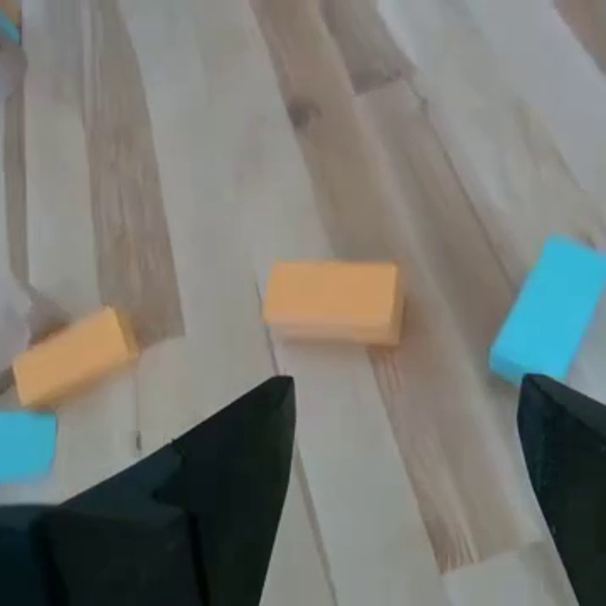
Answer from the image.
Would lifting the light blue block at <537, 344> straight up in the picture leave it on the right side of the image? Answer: yes
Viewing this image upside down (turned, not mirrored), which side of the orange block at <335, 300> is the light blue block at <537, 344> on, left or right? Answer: left
